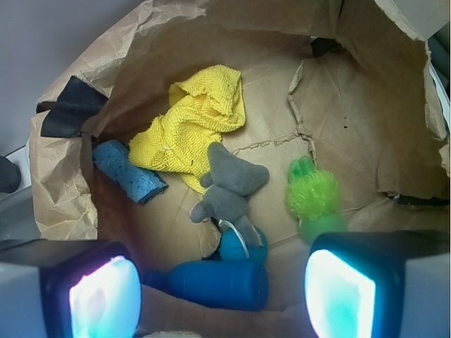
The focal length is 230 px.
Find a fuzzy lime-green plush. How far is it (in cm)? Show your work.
Location: (313, 197)
Opposite edges: (286, 207), (339, 188)
Apparent size = sqrt((339 - 286)^2 + (207 - 188)^2) = 56 px
True size: about 4.4 cm
Distance = focal length * true size / apparent size = 230 * 4.4 / 56 = 18.1 cm
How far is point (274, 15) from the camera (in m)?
0.166
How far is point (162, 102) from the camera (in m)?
0.224
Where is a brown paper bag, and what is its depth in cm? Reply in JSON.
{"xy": [352, 113], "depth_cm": 21.2}
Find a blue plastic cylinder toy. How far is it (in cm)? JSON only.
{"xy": [215, 281], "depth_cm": 16.0}
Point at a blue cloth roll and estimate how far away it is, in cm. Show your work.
Location: (130, 173)
Opposite edges: (99, 144), (154, 196)
Apparent size = sqrt((154 - 99)^2 + (196 - 144)^2) = 76 px
True size: about 6.8 cm
Distance = focal length * true size / apparent size = 230 * 6.8 / 76 = 20.6 cm
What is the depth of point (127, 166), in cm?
20.5
